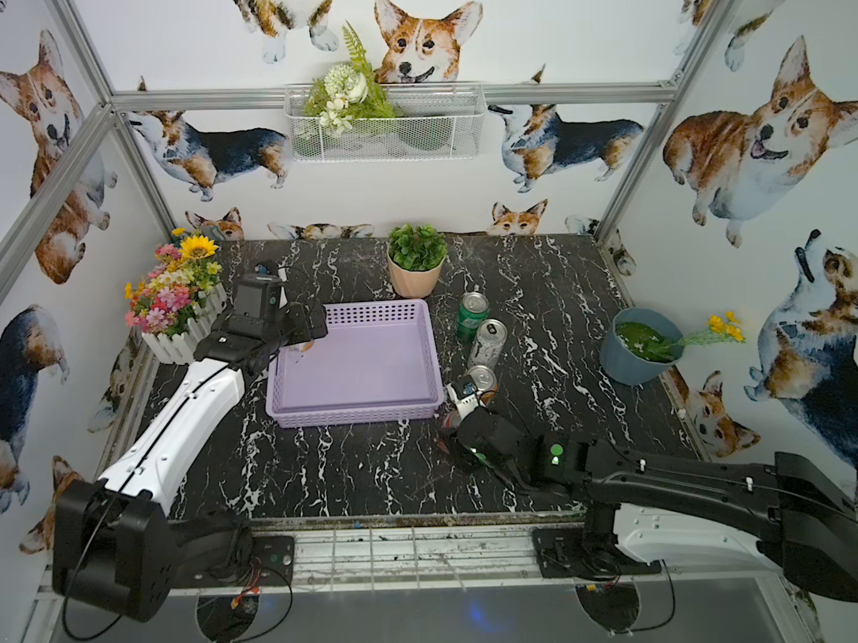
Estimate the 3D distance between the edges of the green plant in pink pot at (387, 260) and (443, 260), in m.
0.128
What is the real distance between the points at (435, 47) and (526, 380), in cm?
71.6
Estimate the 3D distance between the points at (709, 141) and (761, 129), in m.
0.115
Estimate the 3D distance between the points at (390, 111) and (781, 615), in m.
1.051
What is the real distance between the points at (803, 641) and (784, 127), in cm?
80.6
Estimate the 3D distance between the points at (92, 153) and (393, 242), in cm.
63.1
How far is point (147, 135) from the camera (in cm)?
101.8
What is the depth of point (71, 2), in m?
0.805
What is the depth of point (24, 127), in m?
0.731
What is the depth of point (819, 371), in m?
0.682
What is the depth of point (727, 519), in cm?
47.2
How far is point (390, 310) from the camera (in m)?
1.021
